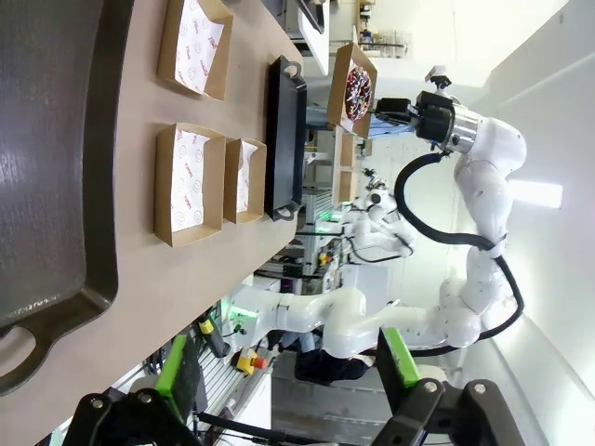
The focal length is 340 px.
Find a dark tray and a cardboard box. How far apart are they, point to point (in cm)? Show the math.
Dark tray: pixel (62, 46), depth ≈ 20.0 cm
Cardboard box: pixel (214, 149), depth ≈ 47.4 cm
Difference in the image plane ≈ 8.0 cm
Depth difference = 47.4 − 20.0 = 27.4 cm
Distance = √(difference in the image plane² + depth difference²) = √(8.0² + 27.4²) = 28.5 cm
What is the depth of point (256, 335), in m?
0.977
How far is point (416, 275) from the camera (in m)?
4.464
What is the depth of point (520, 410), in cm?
221.8
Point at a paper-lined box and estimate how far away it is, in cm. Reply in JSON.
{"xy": [191, 150], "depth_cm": 43.8}
